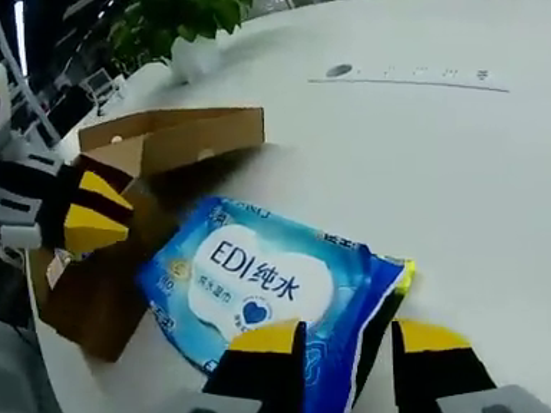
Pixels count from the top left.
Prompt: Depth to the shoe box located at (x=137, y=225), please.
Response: The depth is 24.4 cm.

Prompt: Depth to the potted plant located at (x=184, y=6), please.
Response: The depth is 56.1 cm.

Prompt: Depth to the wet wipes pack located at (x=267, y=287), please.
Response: The depth is 18.0 cm.

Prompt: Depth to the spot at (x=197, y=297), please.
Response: The depth is 19.7 cm.

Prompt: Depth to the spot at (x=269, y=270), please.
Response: The depth is 18.8 cm.

